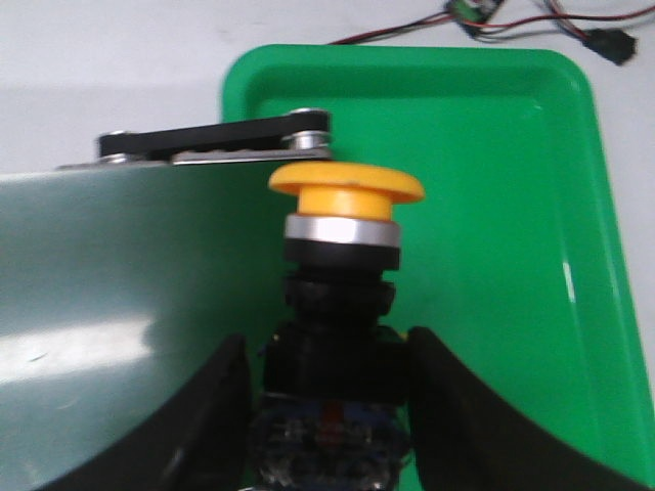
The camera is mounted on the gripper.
Find the depth of the conveyor belt at (124,266).
A. 22.8 centimeters
B. 47.1 centimeters
C. 11.1 centimeters
Answer: A.
Camera-to-green tray at (491,205) range?
A. 20.6 centimeters
B. 36.0 centimeters
C. 11.8 centimeters
Answer: B.
What's the distance to the button at (343,257) from the camera position?
A. 4.8 centimeters
B. 10.5 centimeters
Answer: B.
Roughly how far is the green tray at (491,205) from the conveyor belt at (124,266) in the actual scene?
A. 45.2 centimeters
B. 7.6 centimeters
C. 13.8 centimeters
D. 25.0 centimeters
Answer: D.
